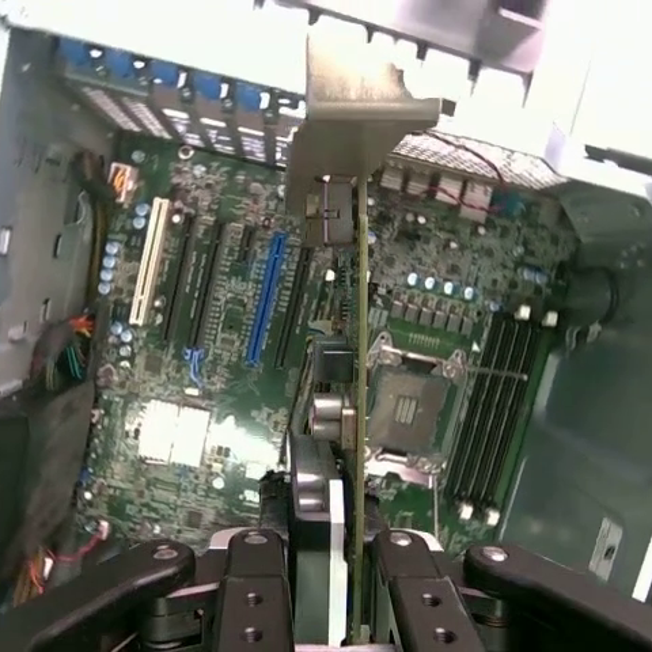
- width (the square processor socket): 4.8 cm
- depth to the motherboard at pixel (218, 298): 37.0 cm
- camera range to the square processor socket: 38.2 cm
